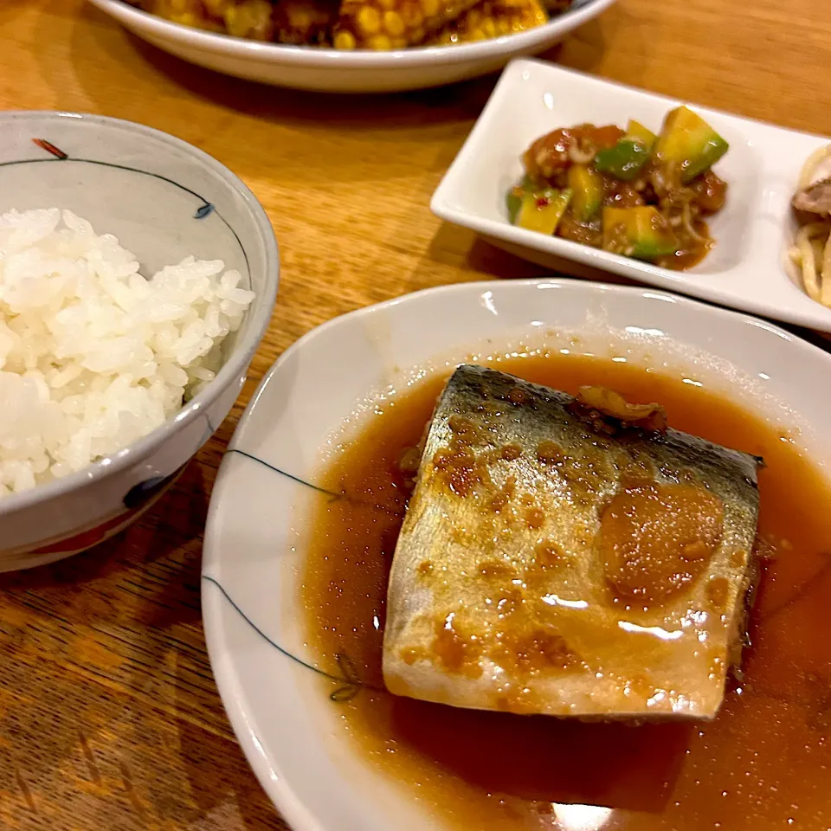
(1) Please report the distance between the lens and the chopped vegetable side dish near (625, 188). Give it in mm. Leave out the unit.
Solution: 335
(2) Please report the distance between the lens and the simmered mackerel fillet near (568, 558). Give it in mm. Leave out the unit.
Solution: 247
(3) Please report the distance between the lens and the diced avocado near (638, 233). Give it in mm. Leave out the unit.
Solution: 321
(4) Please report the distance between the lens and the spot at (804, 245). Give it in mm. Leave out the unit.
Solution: 329
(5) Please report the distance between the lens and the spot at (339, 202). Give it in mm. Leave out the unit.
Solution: 342
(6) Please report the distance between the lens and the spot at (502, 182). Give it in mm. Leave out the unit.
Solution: 344
